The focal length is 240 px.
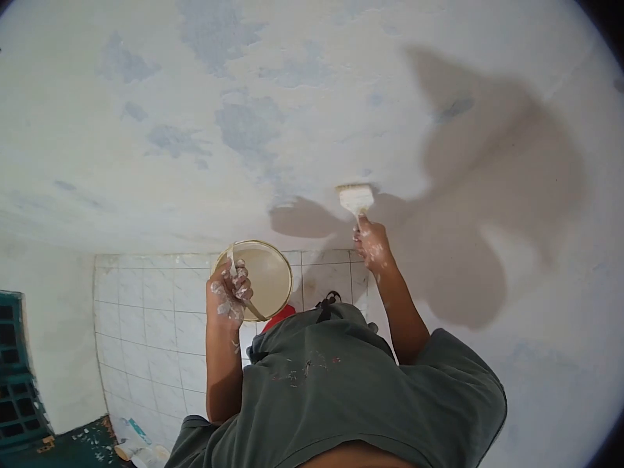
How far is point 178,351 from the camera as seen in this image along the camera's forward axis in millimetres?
1384

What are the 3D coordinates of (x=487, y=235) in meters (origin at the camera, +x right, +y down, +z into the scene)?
(0.370, 0.001, 0.406)

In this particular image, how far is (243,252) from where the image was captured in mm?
655

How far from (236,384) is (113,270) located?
6.455ft

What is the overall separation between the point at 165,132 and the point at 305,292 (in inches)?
51.25

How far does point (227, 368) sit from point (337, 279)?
1.181 m

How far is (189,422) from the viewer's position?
237 millimetres

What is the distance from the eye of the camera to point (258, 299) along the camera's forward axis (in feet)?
2.287

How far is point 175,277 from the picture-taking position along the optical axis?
1493 mm

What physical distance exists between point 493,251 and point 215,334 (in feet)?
1.781

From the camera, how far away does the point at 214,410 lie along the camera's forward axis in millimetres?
304

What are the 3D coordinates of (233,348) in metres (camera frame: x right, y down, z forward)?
(-0.125, 0.186, 0.342)

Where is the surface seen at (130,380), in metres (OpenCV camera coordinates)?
(-1.476, 1.211, 1.273)

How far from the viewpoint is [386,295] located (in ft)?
1.419

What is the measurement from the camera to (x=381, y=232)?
0.460m

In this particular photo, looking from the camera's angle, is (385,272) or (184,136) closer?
(184,136)

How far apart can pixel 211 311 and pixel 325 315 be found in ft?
0.798

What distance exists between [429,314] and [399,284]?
10.81 inches

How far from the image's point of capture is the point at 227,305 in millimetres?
342
